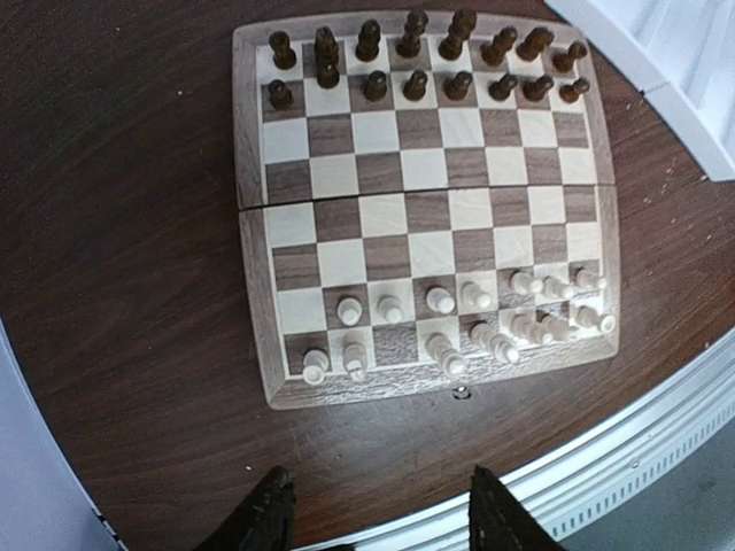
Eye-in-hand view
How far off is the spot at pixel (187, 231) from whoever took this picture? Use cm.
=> 27.0 centimeters.
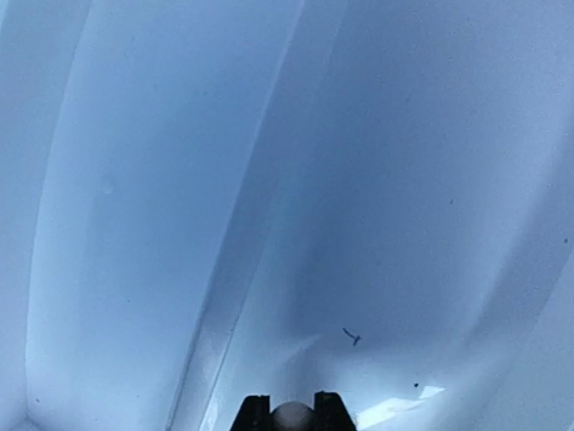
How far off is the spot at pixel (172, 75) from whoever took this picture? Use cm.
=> 10.7 centimeters.
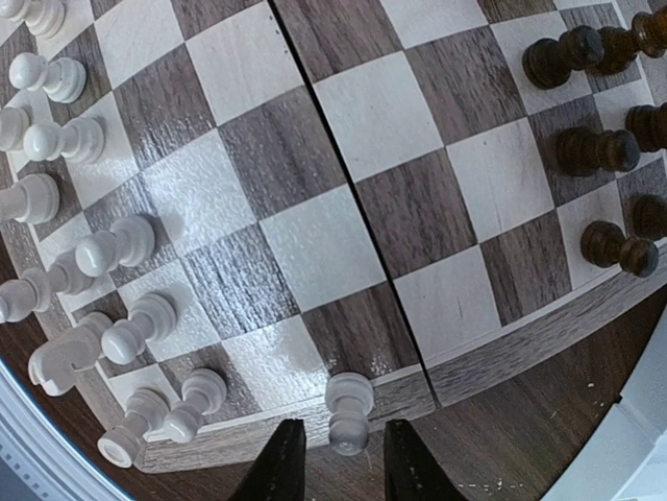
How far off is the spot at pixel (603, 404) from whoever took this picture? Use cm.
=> 14.5 centimeters.
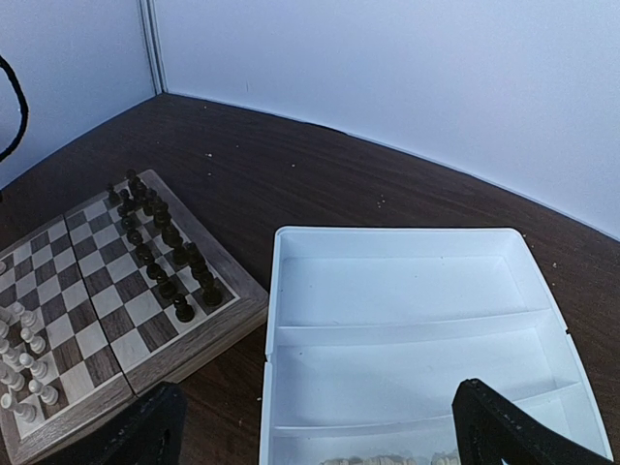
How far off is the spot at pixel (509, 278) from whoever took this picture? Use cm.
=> 32.4 centimeters.
